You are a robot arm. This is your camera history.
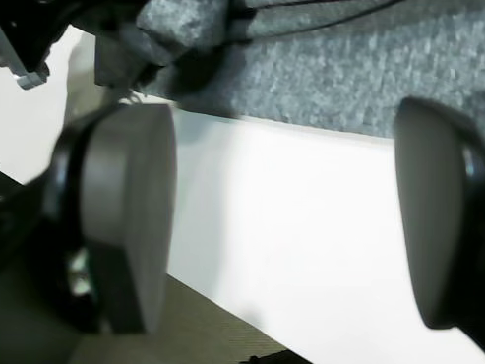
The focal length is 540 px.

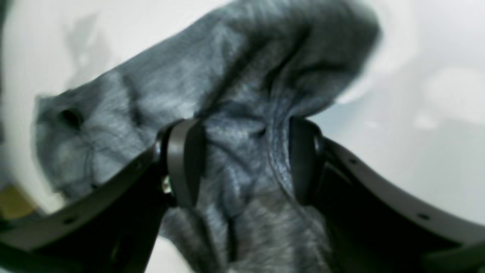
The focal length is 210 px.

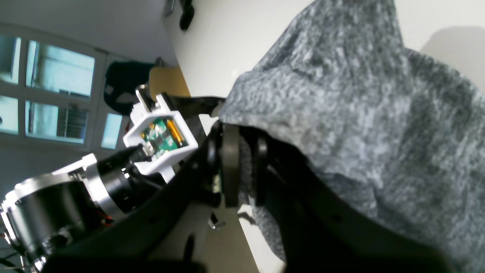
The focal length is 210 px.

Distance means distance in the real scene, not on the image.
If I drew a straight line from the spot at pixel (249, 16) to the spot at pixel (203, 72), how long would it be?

16.8 centimetres.

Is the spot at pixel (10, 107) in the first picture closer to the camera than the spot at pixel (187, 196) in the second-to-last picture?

Nope.

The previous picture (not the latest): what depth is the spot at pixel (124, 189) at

6.4 centimetres.

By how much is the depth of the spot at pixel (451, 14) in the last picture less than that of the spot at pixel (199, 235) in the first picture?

14.2 centimetres.

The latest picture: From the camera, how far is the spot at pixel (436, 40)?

15.8 centimetres.

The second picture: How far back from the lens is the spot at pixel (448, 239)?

4.3 centimetres.

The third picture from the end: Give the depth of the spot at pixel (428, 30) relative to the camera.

21.2 centimetres.

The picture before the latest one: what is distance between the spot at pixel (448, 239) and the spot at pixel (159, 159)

8.5 centimetres.

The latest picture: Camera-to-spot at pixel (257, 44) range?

36.3 centimetres.

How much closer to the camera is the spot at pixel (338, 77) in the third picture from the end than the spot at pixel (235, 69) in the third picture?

16.5 centimetres.

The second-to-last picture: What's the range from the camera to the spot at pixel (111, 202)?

5.9 centimetres.

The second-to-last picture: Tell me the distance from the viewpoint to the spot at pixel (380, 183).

6.4 centimetres.

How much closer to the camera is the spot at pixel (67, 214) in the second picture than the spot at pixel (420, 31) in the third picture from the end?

15.9 centimetres.

